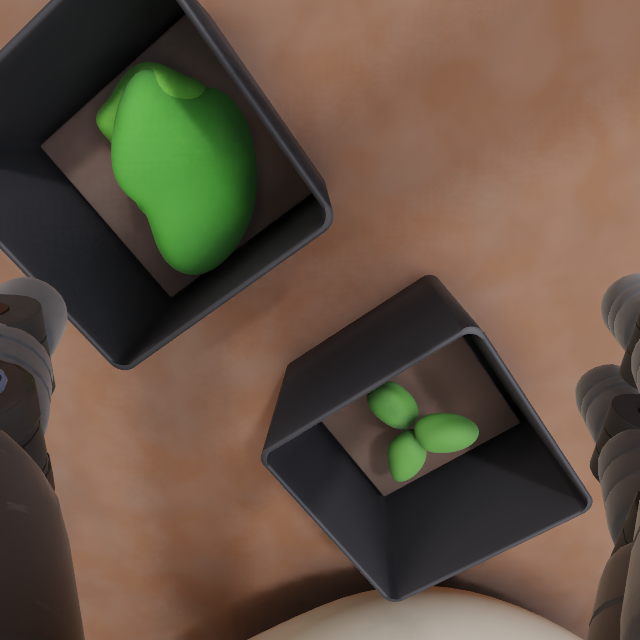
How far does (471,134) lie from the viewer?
36.6cm

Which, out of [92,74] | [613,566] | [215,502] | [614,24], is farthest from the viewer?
[215,502]

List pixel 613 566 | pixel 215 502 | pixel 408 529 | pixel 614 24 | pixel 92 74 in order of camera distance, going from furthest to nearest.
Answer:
pixel 215 502 > pixel 408 529 > pixel 614 24 > pixel 92 74 > pixel 613 566

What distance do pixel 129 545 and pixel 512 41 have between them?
56.6cm

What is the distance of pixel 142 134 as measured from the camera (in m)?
0.290

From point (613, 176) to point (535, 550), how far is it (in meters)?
0.367

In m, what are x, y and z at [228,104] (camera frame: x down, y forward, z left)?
(-0.140, 0.325, 0.060)

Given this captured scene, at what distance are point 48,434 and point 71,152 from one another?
0.887 ft

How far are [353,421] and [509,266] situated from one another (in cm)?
17.8

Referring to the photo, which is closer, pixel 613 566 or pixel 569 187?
pixel 613 566

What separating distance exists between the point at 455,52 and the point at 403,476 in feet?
1.006

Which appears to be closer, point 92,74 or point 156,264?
point 92,74

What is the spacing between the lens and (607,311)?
144 millimetres

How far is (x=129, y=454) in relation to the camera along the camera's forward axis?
1.562 feet

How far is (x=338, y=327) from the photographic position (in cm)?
42.3

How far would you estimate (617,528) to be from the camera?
0.108 meters

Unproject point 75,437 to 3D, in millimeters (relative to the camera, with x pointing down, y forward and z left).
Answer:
(111, 470, 230)

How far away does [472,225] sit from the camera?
15.34 inches

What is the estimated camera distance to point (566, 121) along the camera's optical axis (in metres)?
0.361

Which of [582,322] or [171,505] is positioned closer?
[582,322]

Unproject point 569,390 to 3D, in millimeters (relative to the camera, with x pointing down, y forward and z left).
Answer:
(62, 440, -220)

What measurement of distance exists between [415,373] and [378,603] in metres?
0.197

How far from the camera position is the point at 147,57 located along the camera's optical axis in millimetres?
320
